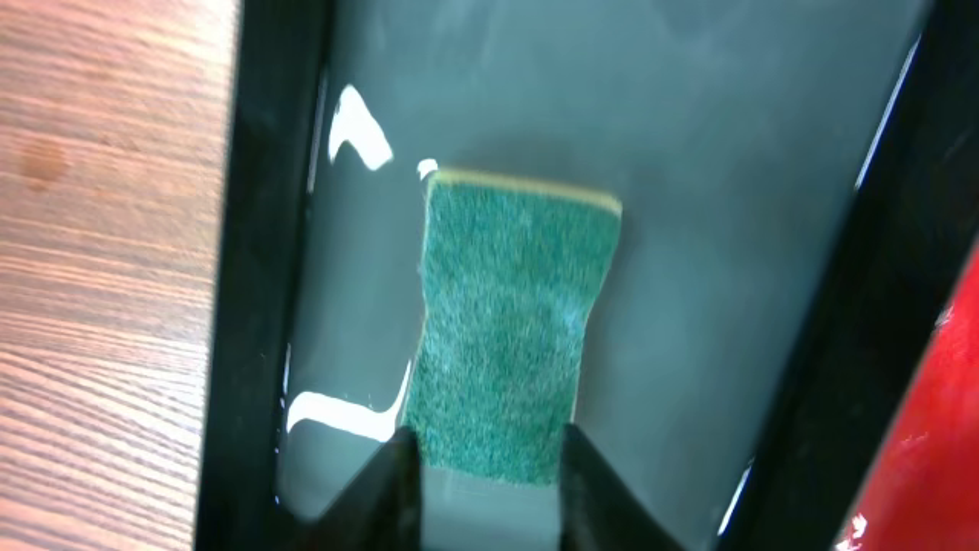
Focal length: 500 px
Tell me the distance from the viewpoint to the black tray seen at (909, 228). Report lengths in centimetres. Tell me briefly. Maybe 13.4 centimeters.
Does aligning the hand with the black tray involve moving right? Yes
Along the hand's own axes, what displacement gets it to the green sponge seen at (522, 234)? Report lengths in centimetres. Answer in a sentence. Move the gripper 1.0 centimeters right, 2.2 centimeters up and 5.7 centimeters forward.
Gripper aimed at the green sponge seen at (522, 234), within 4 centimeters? Yes
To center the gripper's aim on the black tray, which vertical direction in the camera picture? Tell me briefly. Should be up.
